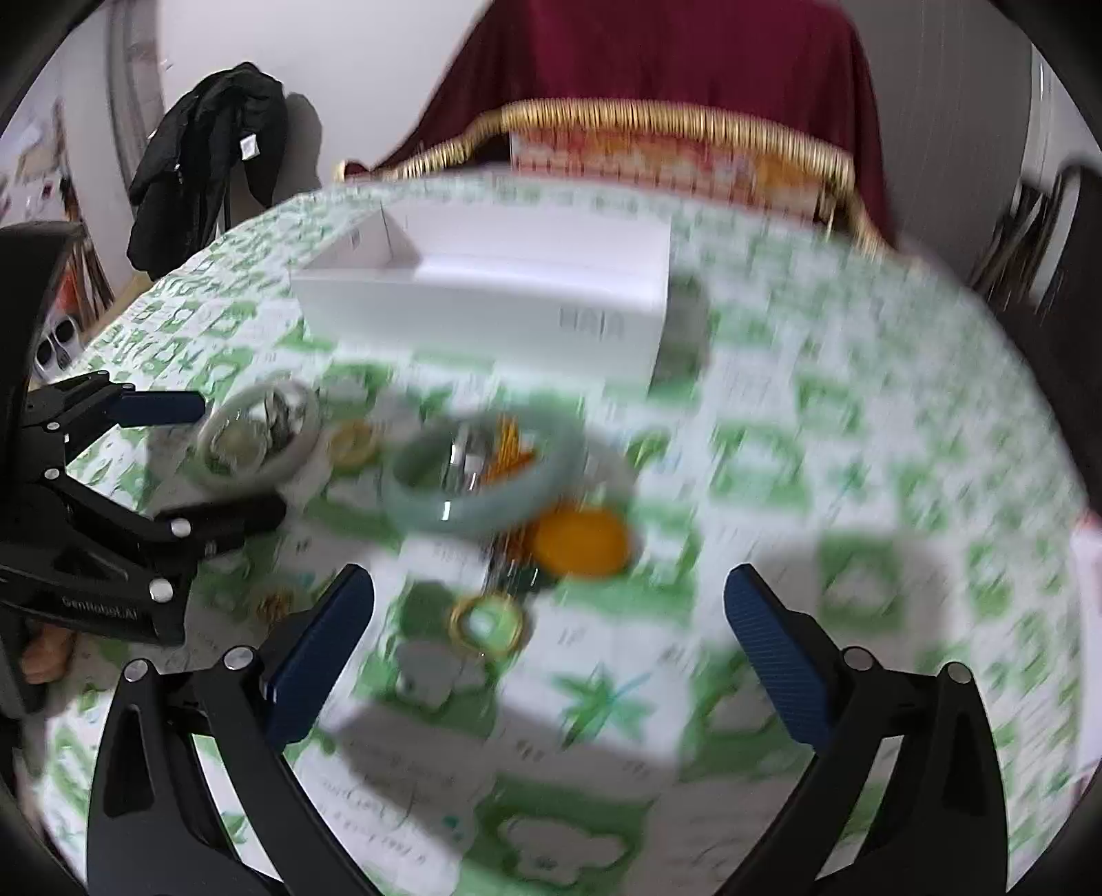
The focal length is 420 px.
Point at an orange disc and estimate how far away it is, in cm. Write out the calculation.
Position in the image: (583, 542)
Opposite edges: (525, 536), (633, 545)
Span in the image = sqrt((633 - 525)^2 + (545 - 536)^2) = 108 px
Physical span ≈ 3.3 cm
Distance from the camera = focal length * physical span / span in the image = 420 * 3.3 / 108 = 12.8 cm
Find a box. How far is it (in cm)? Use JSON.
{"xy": [483, 311], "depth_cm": 17.1}
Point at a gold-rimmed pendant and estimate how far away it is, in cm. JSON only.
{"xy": [486, 624], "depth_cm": 11.8}
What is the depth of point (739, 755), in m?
0.088
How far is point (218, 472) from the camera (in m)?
0.149
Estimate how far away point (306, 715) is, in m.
0.063
